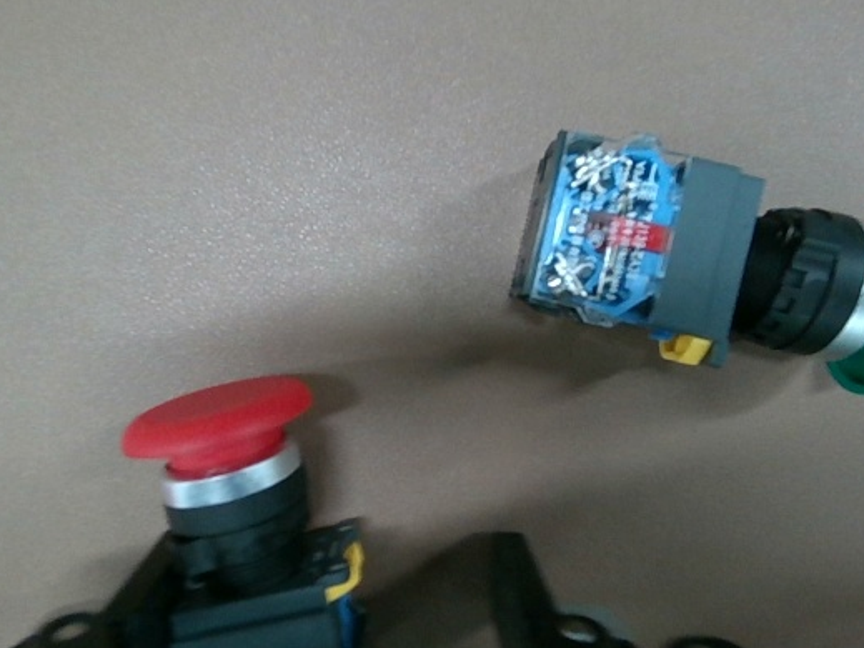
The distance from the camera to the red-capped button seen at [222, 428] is 12.7 centimetres.
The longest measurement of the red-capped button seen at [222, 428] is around 3.9 centimetres.
